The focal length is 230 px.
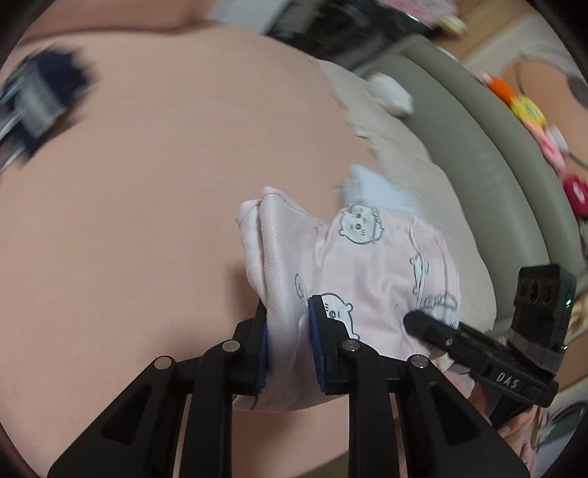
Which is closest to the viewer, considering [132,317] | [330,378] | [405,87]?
[330,378]

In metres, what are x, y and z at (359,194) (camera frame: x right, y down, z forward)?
(0.109, -0.076, 0.337)

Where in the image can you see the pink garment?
(371, 272)

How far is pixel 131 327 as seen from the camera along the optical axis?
145 mm

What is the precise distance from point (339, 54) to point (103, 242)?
2270 mm

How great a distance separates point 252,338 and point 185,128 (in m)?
0.30

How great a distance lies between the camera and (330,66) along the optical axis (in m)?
0.85

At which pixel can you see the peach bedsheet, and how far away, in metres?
(154,191), 0.206 metres

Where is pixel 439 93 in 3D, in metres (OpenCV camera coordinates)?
(0.736, -0.736, 0.744)

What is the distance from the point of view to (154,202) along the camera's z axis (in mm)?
201

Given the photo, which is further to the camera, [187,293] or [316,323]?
[187,293]

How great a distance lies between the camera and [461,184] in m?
0.69

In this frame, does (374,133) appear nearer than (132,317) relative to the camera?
No

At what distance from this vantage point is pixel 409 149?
2.271 ft

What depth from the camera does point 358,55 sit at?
150.0cm

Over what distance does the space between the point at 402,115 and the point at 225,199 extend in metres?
1.00

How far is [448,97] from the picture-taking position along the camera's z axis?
718mm

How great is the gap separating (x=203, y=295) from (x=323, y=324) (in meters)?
0.14

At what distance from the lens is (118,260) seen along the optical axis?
0.16 m
